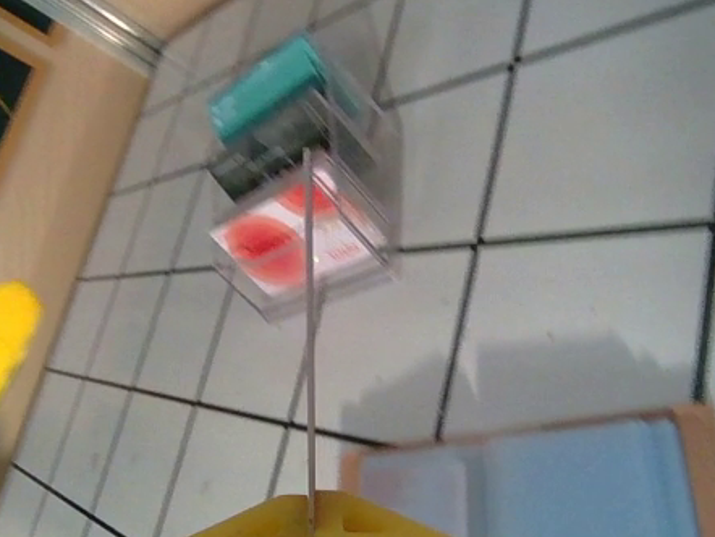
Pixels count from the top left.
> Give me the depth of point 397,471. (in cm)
Roughly 28.0 centimetres from the viewpoint.
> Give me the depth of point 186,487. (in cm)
Roughly 39.1 centimetres from the viewpoint.
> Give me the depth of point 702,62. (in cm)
Roughly 26.6 centimetres from the viewpoint.
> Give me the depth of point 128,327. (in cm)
Roughly 53.6 centimetres from the viewpoint.
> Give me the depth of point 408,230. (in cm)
Roughly 34.3 centimetres from the viewpoint.
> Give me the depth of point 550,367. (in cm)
Roughly 25.7 centimetres from the viewpoint.
